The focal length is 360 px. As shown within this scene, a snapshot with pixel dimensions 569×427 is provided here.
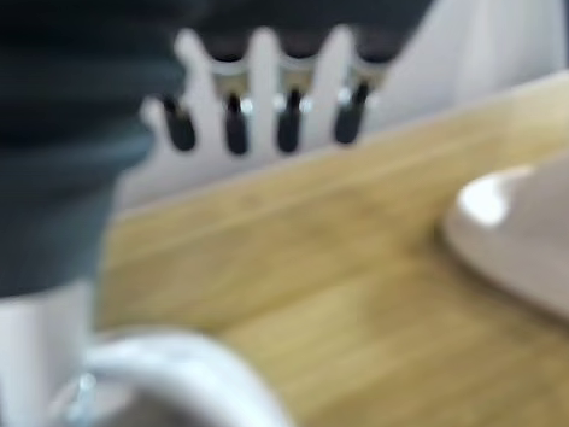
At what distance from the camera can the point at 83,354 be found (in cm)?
8.4

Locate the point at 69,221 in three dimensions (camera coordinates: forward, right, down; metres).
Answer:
(0.064, -0.038, 0.001)

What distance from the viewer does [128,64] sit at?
0.052m

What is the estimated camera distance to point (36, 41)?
45 millimetres

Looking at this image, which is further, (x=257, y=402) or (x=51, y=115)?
(x=257, y=402)

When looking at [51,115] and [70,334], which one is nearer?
[51,115]

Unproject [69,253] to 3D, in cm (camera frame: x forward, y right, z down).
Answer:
(6.7, -4.0, 0.7)

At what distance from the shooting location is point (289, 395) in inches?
5.05

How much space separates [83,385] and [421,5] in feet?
0.384

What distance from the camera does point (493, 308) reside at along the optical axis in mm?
142

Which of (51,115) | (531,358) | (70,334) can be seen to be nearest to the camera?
(51,115)

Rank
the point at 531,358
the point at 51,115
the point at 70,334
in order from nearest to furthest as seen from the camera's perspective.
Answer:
the point at 51,115 → the point at 70,334 → the point at 531,358

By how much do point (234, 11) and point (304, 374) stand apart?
0.116m

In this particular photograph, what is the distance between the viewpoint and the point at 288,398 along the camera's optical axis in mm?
127

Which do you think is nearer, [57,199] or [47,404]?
[57,199]

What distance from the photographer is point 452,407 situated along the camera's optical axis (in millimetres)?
118

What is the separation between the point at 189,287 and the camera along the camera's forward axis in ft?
0.506

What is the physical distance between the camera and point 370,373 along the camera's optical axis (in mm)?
131

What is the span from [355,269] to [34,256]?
124mm

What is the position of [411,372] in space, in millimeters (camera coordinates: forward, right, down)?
(129, 43, 54)

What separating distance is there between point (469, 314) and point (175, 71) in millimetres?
134

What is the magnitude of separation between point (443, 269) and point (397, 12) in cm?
11.5

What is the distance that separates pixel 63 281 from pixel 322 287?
0.106 m
